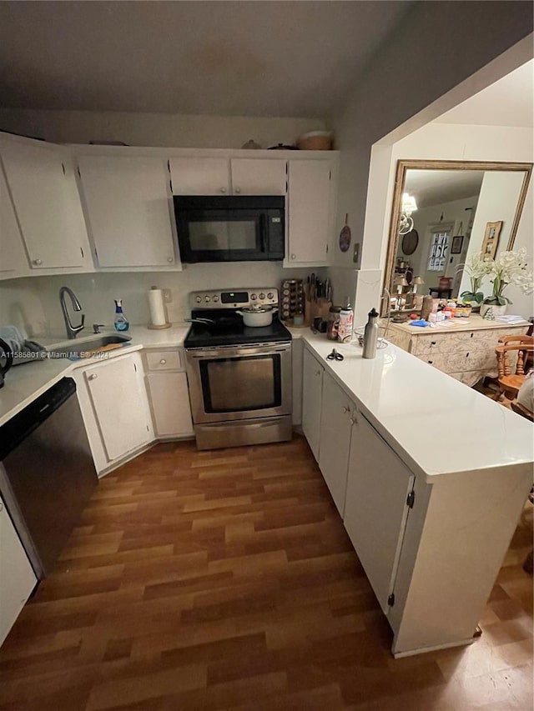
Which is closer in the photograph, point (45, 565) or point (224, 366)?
point (45, 565)

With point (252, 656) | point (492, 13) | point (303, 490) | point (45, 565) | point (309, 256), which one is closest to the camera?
point (492, 13)

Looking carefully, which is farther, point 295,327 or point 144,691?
point 295,327

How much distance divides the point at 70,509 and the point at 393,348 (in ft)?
6.92

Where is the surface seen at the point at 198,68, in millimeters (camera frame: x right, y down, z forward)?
(-387, -1615, 1591)

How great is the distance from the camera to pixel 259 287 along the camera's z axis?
8.35 ft

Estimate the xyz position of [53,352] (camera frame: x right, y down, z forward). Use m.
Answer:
(-1.39, -0.02, 1.85)

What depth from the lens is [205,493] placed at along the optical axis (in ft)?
6.23

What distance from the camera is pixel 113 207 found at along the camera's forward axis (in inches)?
80.5

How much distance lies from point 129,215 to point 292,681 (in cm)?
271

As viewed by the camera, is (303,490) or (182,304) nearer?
(303,490)

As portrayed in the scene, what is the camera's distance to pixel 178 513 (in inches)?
69.5

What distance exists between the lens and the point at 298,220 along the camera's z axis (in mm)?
2201

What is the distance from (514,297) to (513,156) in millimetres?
1236

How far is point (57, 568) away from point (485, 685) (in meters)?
1.95

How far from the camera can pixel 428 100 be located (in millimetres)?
1201

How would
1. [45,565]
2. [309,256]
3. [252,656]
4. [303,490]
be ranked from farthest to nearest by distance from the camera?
1. [309,256]
2. [303,490]
3. [45,565]
4. [252,656]

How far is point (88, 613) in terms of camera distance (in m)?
1.29

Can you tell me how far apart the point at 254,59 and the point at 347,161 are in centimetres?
82

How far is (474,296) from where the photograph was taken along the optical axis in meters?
2.73

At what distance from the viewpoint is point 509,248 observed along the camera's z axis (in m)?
2.68

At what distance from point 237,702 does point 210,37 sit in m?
2.80

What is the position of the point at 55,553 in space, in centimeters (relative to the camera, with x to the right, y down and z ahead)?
(-106, 99, 142)
